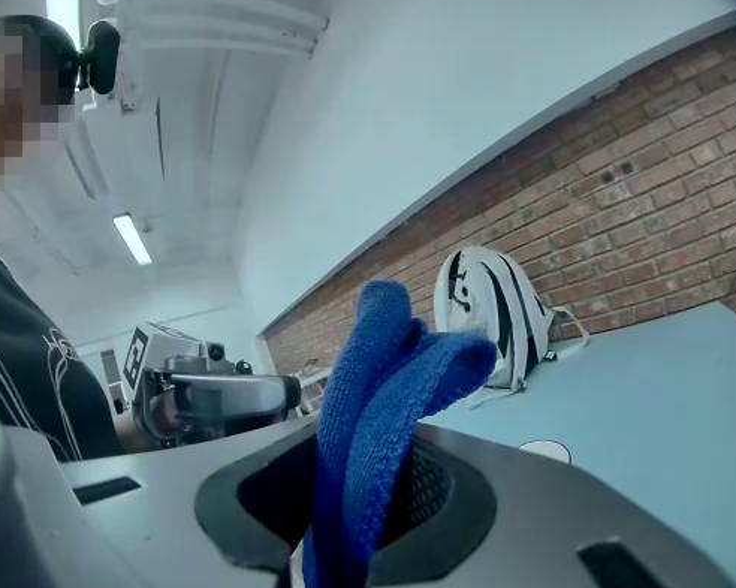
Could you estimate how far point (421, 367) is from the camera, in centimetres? Roughly 8.4 centimetres.
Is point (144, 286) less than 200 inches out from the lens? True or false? True
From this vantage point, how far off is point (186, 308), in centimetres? Around 305.8 centimetres.
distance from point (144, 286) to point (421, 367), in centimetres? 445.2 centimetres or so.
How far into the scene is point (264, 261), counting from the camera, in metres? Looks like 2.377 metres.
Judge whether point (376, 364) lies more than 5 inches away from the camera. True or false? False
